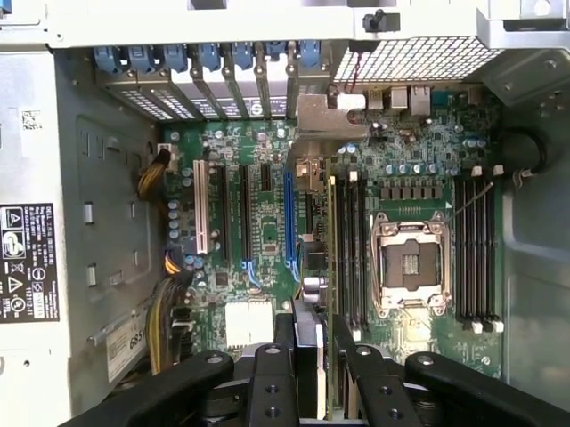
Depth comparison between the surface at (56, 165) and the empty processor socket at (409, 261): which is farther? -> the empty processor socket at (409, 261)
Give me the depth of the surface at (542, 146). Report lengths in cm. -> 28.4 cm
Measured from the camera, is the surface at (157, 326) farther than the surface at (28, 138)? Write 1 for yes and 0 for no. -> 1
